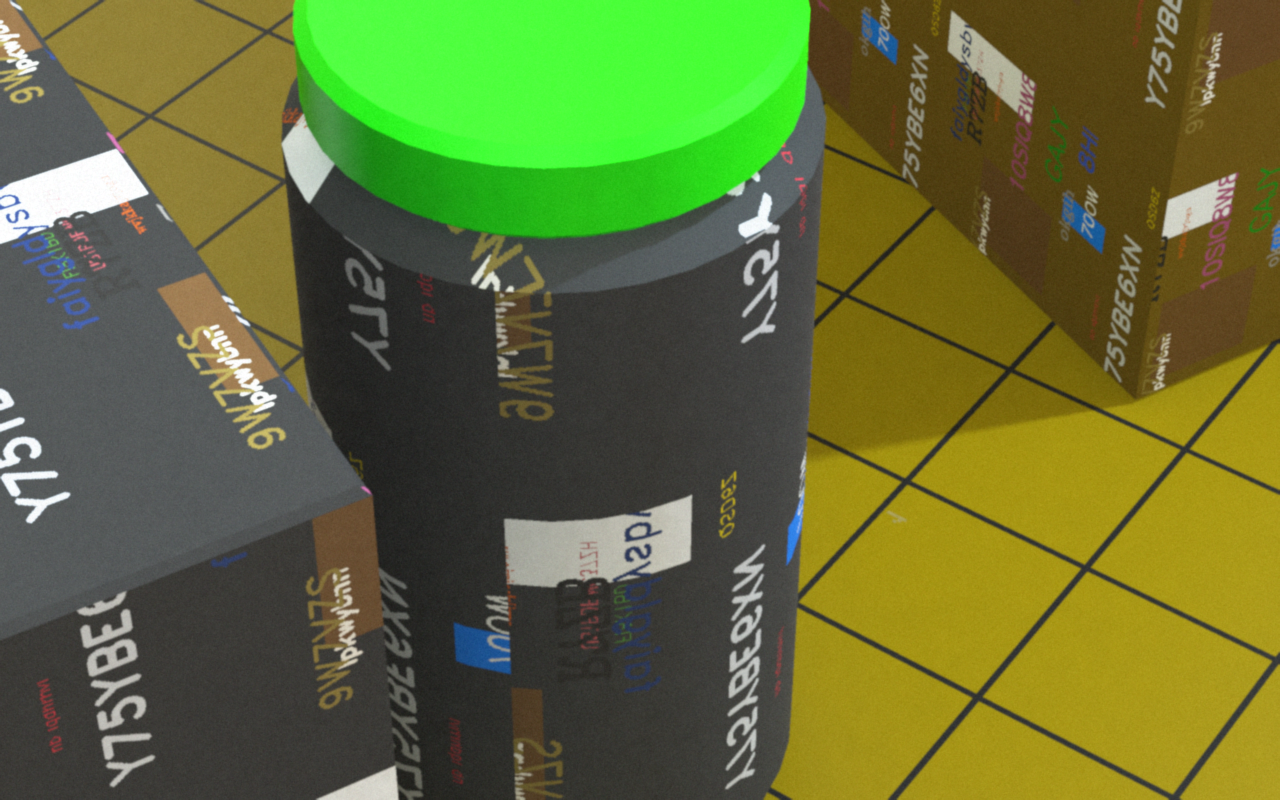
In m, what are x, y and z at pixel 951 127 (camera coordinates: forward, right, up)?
(0.567, 0.061, 0.054)

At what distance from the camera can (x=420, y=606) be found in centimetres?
41.5

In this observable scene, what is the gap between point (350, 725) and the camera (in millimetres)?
243

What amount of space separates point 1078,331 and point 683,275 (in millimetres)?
197

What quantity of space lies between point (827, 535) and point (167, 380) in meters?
0.29

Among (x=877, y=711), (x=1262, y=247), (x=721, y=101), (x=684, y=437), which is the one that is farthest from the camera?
(x=1262, y=247)

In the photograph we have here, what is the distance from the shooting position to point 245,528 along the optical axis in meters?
0.22

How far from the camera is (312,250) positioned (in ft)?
1.27

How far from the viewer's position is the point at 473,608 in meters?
0.41

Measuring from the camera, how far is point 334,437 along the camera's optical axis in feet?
1.34

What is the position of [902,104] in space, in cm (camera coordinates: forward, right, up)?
(58.1, 5.3, 6.0)

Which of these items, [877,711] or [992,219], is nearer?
[877,711]

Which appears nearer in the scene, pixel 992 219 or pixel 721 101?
pixel 721 101

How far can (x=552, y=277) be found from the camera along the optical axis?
36.7 cm

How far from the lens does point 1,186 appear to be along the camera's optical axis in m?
0.25

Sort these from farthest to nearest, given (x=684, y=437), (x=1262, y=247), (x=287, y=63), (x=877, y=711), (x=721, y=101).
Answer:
1. (x=287, y=63)
2. (x=1262, y=247)
3. (x=877, y=711)
4. (x=684, y=437)
5. (x=721, y=101)

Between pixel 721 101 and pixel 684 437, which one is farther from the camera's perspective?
pixel 684 437

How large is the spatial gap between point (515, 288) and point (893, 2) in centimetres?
22.2

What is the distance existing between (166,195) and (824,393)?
14.4cm

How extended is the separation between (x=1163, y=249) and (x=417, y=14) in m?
0.19

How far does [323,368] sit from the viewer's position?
40.1 cm

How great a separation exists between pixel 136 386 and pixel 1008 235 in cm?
34.7

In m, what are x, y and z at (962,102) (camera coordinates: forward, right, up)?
(0.560, 0.063, 0.058)
